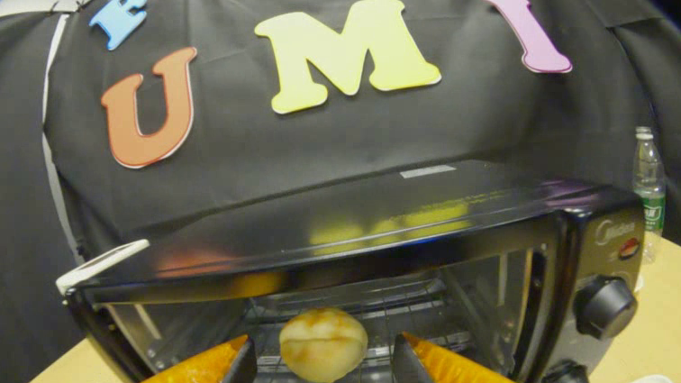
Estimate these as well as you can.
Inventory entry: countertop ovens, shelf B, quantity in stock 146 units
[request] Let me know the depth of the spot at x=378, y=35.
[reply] Roughly 53.4 centimeters
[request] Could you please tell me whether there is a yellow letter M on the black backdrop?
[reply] Yes, there is.
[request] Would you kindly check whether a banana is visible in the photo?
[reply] No, there is no banana in view.
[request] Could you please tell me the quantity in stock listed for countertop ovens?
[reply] The listed quantity in stock is 146 units.
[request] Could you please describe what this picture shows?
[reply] A gripper with orange fingers holds a pale, round, bread-like item in front of a black toaster oven, with colourful letters on a dark backdrop behind it and a bottle off to the right.
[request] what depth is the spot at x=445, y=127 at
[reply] Roughly 53.0 centimeters
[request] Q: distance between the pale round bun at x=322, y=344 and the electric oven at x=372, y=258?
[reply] Roughly 13.1 centimeters
